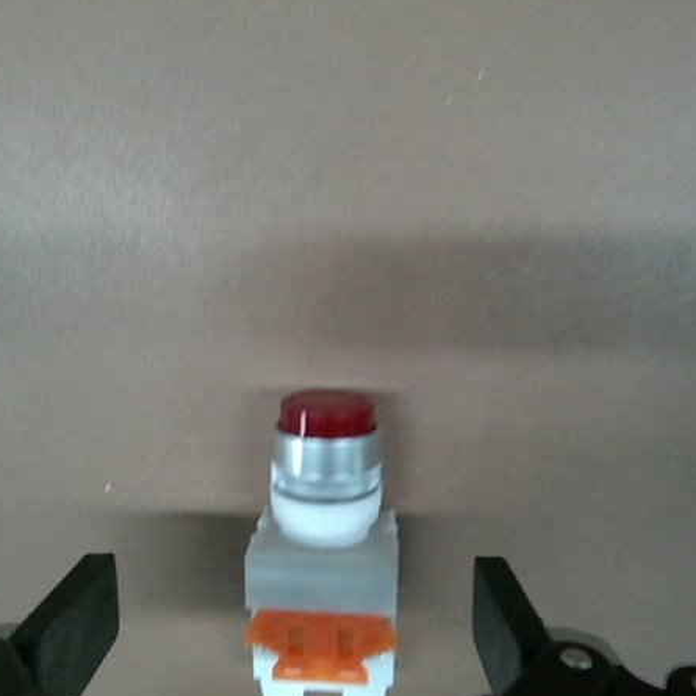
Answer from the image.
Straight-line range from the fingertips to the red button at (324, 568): 1.0 in.
